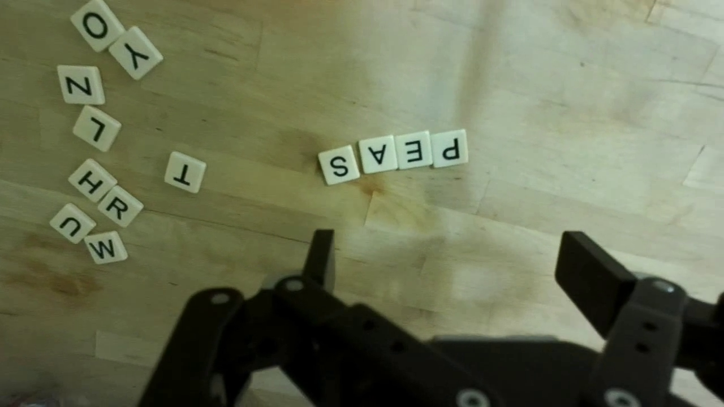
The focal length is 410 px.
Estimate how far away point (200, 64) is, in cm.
20.8
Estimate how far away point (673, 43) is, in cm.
20.2
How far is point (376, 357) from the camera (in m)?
0.082
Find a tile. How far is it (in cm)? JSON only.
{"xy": [71, 222], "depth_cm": 23.8}
